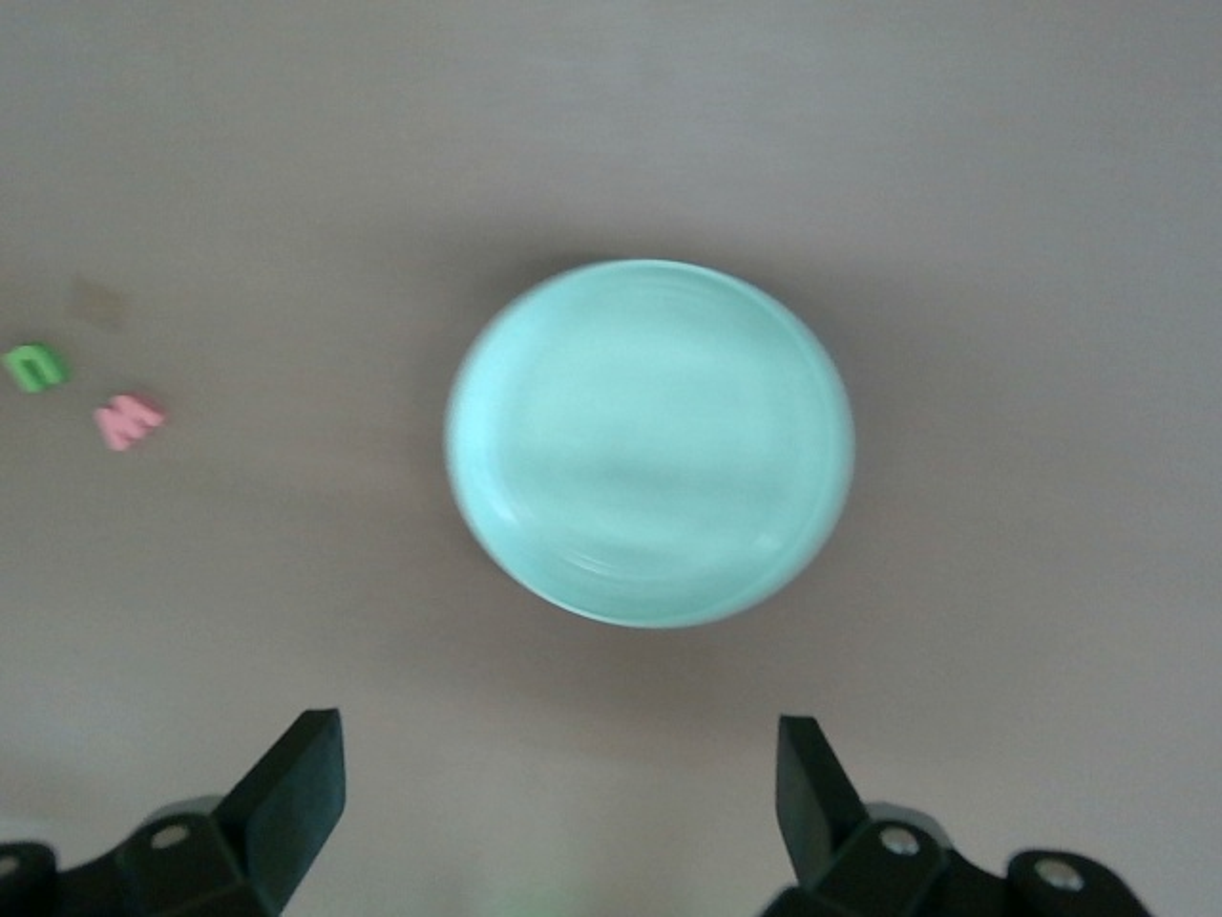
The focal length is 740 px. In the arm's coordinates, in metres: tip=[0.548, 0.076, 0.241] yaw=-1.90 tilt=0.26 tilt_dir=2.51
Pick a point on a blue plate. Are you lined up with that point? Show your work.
Blue plate: pixel (652, 425)
Where the gripper would land: (625, 414)
Gap right in the picture: about 0.015 m
Gap up in the picture: about -0.006 m
Picture right, in the arm's axes = (cos(yaw), sin(yaw)) = (cos(-1.90), sin(-1.90)) = (-0.323, -0.946)
Picture up, in the arm's axes = (-sin(yaw), cos(yaw)) = (0.946, -0.323)
Move = gap right * picture right + gap up * picture up = 0.015 * (-0.323, -0.946) + (-0.006) * (0.946, -0.323) = (-0.011, -0.012) m
New position = tip + move = (0.548, 0.076) + (-0.011, -0.012) = (0.537, 0.064) m
Length of the move = sqrt((-0.011)^2 + (-0.012)^2) = 0.016 m
Lined up (within 0.02 m)? 0.016 < 0.02, so yes
